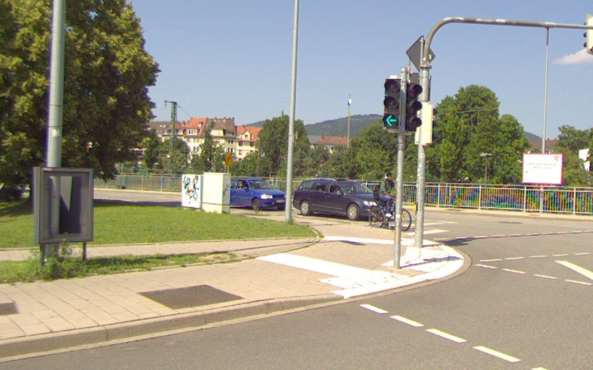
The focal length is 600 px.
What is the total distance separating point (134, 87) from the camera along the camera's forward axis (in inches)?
975

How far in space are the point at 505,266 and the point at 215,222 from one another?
7.10 meters

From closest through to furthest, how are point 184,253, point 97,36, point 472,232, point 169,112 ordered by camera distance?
point 184,253 → point 472,232 → point 97,36 → point 169,112

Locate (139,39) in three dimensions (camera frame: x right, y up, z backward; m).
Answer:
(-6.16, 5.57, -24.32)

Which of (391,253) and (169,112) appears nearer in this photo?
(391,253)

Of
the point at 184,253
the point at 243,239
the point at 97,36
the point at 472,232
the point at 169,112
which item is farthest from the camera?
the point at 169,112

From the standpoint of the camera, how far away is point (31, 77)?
2041 centimetres

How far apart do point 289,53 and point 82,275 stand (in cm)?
1011

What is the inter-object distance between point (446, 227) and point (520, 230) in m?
2.16

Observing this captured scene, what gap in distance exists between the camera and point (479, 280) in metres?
8.73

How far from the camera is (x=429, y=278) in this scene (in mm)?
8802

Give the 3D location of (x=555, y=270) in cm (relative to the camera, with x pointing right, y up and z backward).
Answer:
(433, -137, -974)

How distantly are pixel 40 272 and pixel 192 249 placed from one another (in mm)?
2704

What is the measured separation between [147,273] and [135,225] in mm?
6073

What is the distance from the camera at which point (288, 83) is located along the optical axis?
53.9 feet

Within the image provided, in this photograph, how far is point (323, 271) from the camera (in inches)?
350

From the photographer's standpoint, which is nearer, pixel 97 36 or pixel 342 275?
pixel 342 275

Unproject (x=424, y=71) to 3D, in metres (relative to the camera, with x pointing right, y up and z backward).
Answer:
(2.97, 2.52, -13.65)

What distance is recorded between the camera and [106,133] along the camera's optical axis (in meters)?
23.6

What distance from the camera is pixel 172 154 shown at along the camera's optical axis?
233 ft

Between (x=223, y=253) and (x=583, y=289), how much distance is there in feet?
17.5

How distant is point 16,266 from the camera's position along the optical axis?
25.7ft

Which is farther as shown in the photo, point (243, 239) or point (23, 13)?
point (23, 13)
